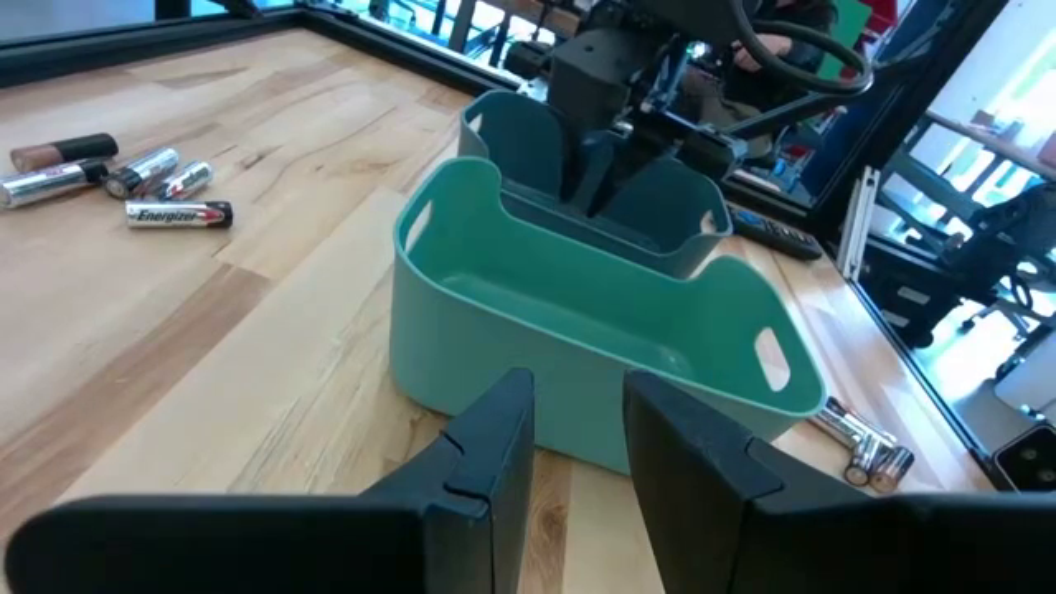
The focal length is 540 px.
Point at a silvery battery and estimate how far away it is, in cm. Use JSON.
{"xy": [144, 172], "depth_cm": 31.1}
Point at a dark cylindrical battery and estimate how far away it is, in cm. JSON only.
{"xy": [210, 215], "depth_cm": 30.2}
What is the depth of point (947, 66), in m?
0.740
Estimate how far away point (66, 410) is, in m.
0.205
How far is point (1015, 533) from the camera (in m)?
0.035
